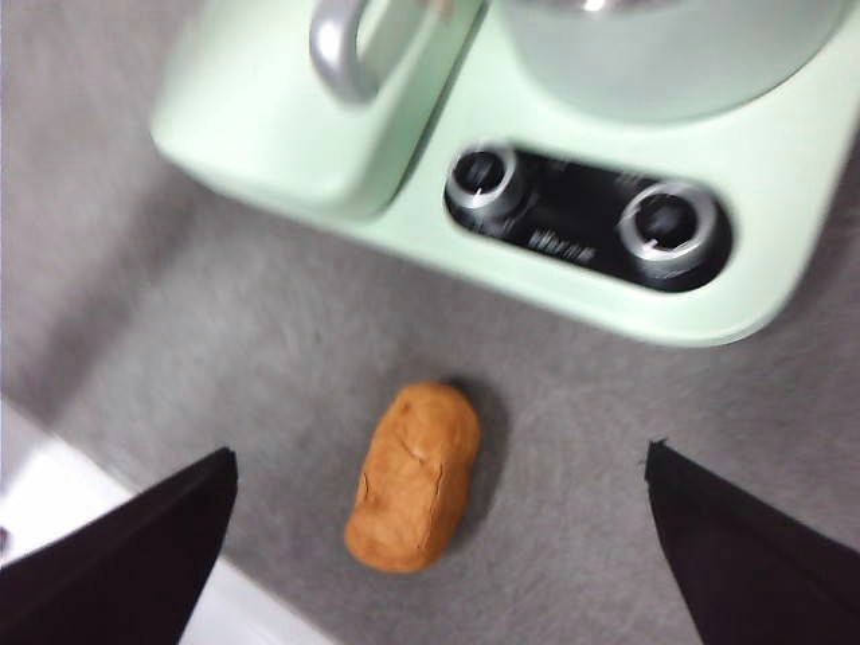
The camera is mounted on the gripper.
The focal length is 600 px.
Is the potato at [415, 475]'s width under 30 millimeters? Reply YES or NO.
NO
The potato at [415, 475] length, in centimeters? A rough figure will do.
9 centimeters
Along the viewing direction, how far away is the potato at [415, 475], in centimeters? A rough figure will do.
28 centimeters
